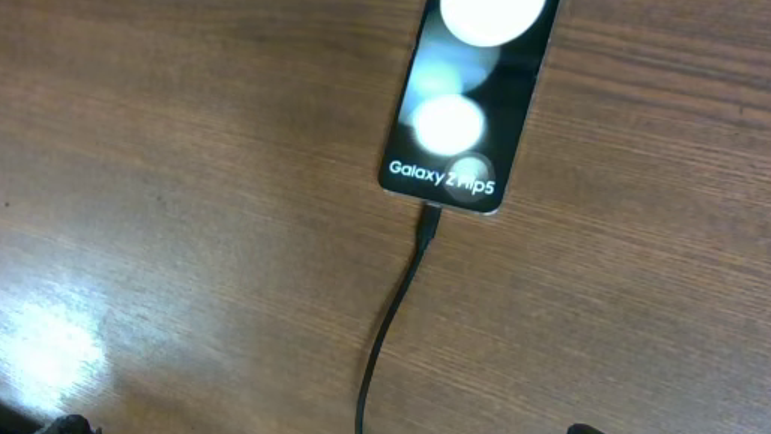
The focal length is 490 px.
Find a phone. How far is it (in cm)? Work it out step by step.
Pixel: (482, 35)
Edge pixels: (408, 76), (527, 110)
Apparent size = √((527 − 408)² + (110 − 76)²) = 124 px
Real size ≈ 6.9 cm
Distance from the camera = focal length × real size ÷ apparent size = 490 × 6.9 ÷ 124 = 27.3 cm
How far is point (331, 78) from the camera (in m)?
0.301
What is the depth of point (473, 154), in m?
0.269
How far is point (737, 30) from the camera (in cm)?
23.8
